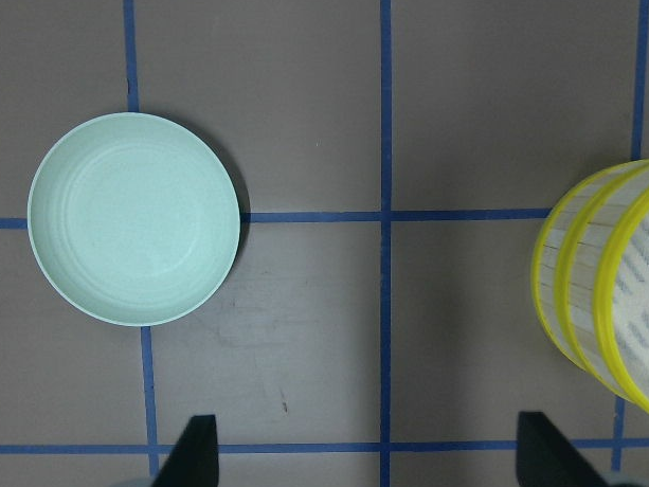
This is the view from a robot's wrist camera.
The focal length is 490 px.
Q1. In this image, is the surface at (480, 49) over 300 millimeters away from the camera?
A1. Yes

Q2. In this image, is the surface at (372, 380) over 220 millimeters away from the camera?
A2. Yes

Q3. In this image, is the surface at (157, 107) over 1100 millimeters away from the camera?
A3. No

